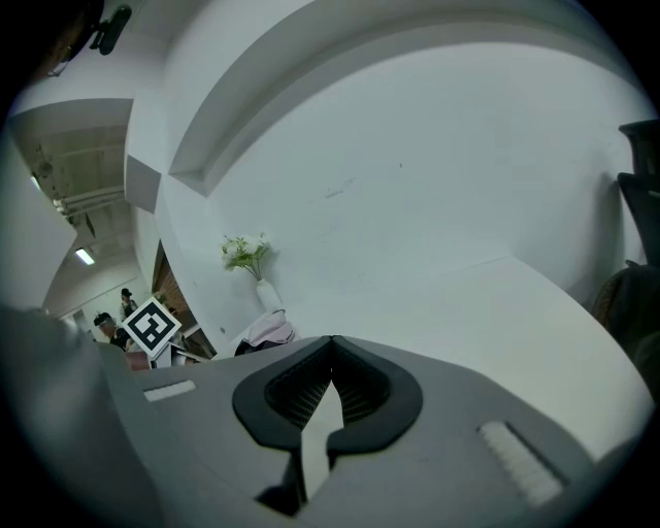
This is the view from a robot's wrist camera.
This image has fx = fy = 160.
Input: How far is the spot at [458, 328] from me, looking through this camera?
1. 62 centimeters
2. 42 centimeters
3. 19 centimeters
4. 28 centimeters
Output: 3
Input: Find how much deeper the spot at [249, 319] is than the spot at [394, 288] in this image.
1. 27 centimeters
2. 13 centimeters
Output: 1
Input: What depth would a depth sensor at the camera report for the spot at [362, 296]?
1. 41 centimeters
2. 22 centimeters
Output: 1
Input: Can you tell how far the spot at [205, 250] is from the camera?
1. 55 centimeters
2. 27 centimeters
3. 114 centimeters
Output: 1
Input: how far is the spot at [362, 296] from the spot at [452, 175] in real life
1. 21 centimeters
2. 36 centimeters
Output: 2
